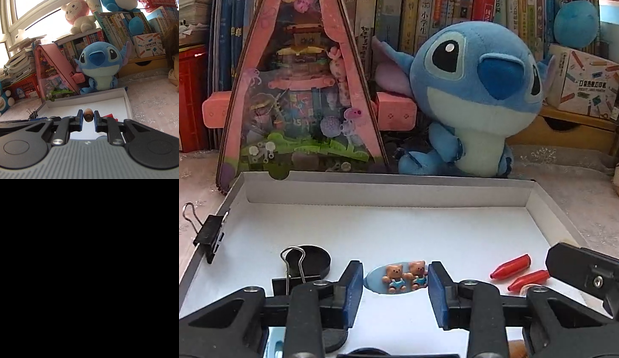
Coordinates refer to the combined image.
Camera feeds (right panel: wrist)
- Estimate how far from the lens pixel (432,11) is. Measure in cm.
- about 37.5 cm
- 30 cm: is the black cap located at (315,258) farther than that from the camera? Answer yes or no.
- no
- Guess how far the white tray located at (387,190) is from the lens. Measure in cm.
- about 29.9 cm
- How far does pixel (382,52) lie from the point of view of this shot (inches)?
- about 13.6 in
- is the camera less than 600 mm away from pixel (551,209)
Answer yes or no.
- yes
